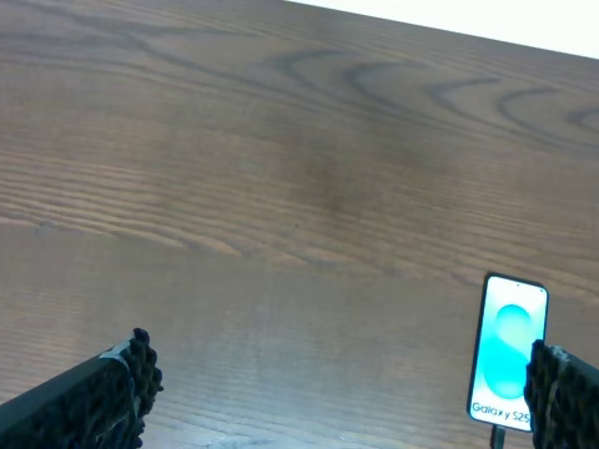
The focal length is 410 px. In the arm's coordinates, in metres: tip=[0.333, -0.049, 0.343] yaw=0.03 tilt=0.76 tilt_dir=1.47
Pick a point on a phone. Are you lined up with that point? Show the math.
Phone: at (512, 323)
Going straight down, the gripper lands at: (301, 353)
Error right in the picture ≈ 0.233 m
Error up in the picture ≈ 0.033 m
Picture right, in the arm's axes = (cos(yaw), sin(yaw)) = (cos(0.03), sin(0.03)) = (1.000, 0.030)
Picture up, in the arm's axes = (-sin(yaw), cos(yaw)) = (-0.030, 1.000)
Move = error right * picture right + error up * picture up = 0.233 * (1.000, 0.030) + 0.033 * (-0.030, 1.000) = (0.232, 0.040) m
New position = tip + move = (0.333, -0.049) + (0.232, 0.040) = (0.565, -0.009) m
Length of the move = sqrt(0.232^2 + 0.040^2) = 0.235 m
Lined up (within 0.02 m)? 0.235 >= 0.02, so no
